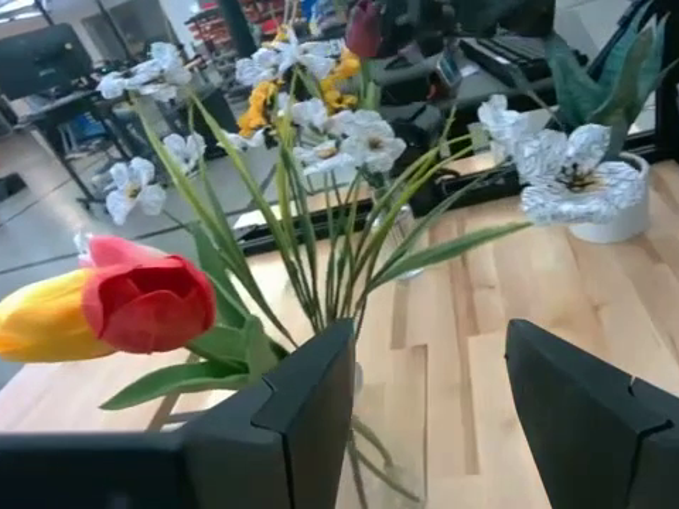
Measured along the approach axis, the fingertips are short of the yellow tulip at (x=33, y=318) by 3.2 cm.
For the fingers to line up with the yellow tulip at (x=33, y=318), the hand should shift 12.4 cm to the left.
